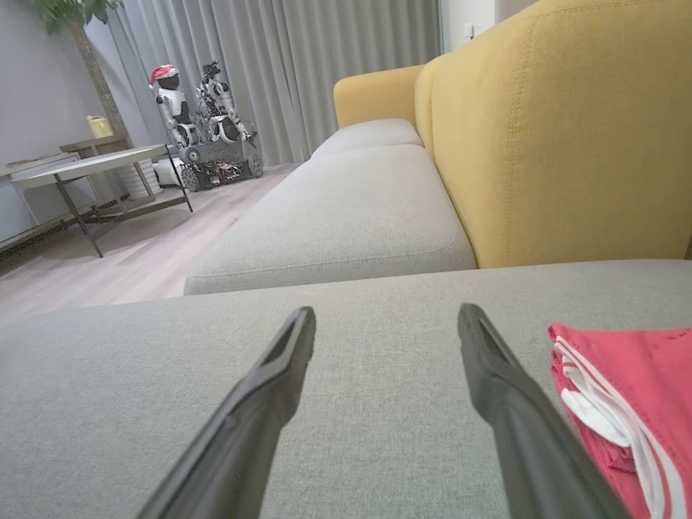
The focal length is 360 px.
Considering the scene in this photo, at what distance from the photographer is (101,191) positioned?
3.157m

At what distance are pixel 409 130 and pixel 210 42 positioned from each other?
2596 mm

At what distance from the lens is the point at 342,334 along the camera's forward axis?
348mm

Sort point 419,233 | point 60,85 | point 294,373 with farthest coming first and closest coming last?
point 60,85 → point 419,233 → point 294,373

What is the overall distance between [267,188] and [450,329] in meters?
2.807

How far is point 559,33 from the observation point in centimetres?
41.9

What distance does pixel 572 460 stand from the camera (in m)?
0.055

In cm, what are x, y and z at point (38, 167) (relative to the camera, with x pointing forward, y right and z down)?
(231.2, -185.8, -55.3)

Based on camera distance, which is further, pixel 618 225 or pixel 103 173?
pixel 103 173

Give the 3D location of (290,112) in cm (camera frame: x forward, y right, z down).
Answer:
(374.3, -55.2, -147.2)

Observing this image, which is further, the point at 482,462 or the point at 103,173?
the point at 103,173

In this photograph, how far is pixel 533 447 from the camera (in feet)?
0.199

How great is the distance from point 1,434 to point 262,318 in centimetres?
24.8

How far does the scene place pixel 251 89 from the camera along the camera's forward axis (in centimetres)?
369.3

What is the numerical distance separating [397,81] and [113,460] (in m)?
2.843

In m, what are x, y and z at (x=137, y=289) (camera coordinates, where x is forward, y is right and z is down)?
(1.560, -0.872, 0.129)

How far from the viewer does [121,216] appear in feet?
7.998

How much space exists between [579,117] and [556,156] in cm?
5.2

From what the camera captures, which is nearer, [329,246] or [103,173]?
[329,246]

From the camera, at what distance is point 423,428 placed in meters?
0.233

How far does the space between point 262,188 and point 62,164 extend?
50.44 inches

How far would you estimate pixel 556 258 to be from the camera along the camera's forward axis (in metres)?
0.515

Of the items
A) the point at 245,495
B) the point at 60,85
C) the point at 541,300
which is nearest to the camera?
the point at 245,495
